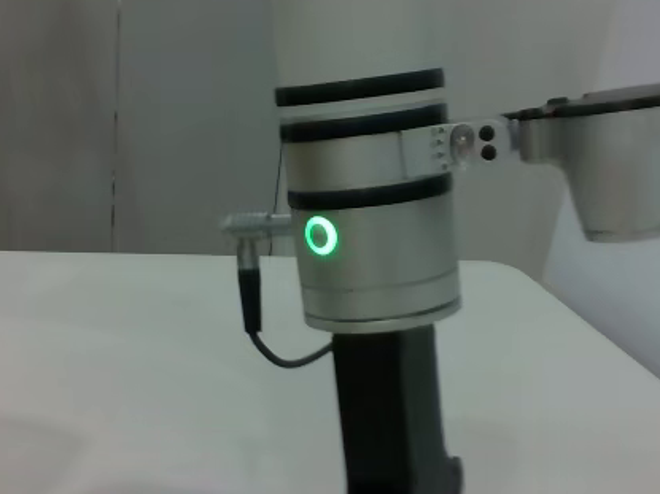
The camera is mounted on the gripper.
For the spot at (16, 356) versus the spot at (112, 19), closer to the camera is the spot at (16, 356).
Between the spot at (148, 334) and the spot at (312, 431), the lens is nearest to the spot at (312, 431).
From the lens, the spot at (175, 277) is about 742 millimetres away.
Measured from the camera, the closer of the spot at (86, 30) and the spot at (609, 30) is the spot at (609, 30).
